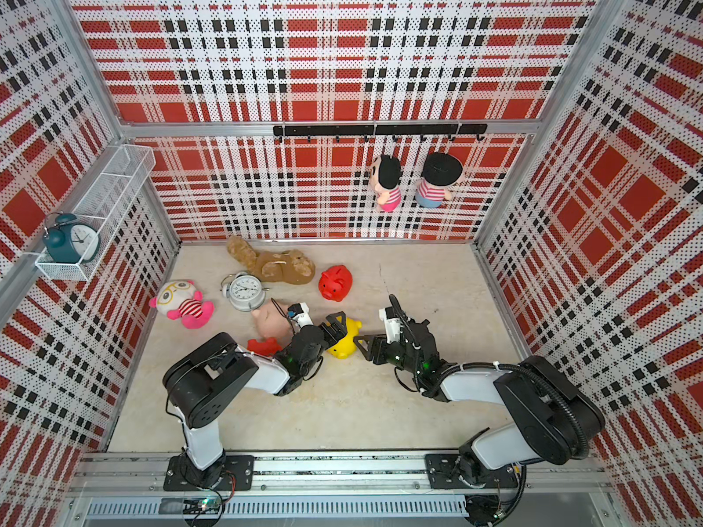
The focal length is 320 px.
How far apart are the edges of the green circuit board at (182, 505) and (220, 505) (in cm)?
10.6
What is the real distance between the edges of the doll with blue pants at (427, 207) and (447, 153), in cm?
16.7
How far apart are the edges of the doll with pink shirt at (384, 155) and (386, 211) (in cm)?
17.0
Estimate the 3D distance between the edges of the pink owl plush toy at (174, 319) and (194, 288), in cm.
11.4
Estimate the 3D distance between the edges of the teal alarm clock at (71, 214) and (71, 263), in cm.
10.9
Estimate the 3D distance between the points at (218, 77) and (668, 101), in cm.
95.7
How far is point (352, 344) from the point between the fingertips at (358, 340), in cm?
2.6
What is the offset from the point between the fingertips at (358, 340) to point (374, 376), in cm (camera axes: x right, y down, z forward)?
4.6, 10.3, 1.0
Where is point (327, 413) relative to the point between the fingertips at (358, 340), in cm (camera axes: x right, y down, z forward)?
-9.0, 17.8, -5.9
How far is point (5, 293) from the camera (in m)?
0.565
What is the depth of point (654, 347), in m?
0.637
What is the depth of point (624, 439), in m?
0.703
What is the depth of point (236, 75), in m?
0.822
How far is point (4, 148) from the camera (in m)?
0.593
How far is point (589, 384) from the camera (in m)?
0.793
